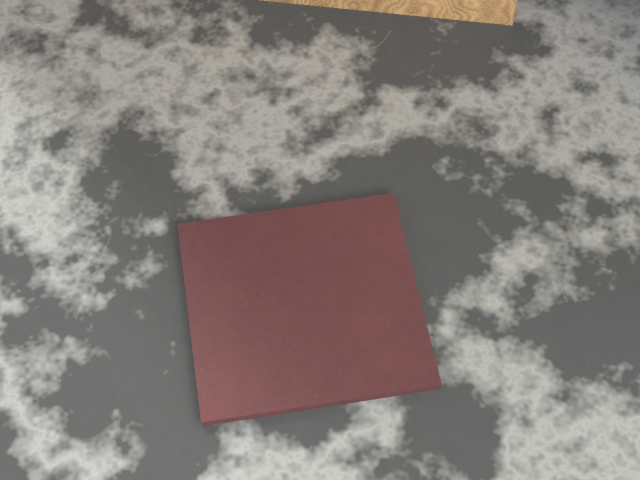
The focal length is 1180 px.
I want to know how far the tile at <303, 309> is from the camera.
Roughly 0.380 meters.
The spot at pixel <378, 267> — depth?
Roughly 0.389 meters.
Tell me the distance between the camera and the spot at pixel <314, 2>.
Roughly 0.460 meters.
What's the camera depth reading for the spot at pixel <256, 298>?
Roughly 0.383 meters.
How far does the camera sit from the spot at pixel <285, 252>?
Roughly 0.393 meters.
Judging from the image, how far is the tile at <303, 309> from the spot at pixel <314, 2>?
Roughly 0.140 meters.
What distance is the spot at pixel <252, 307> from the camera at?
Roughly 0.381 meters.
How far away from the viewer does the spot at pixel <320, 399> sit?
Roughly 0.362 meters.
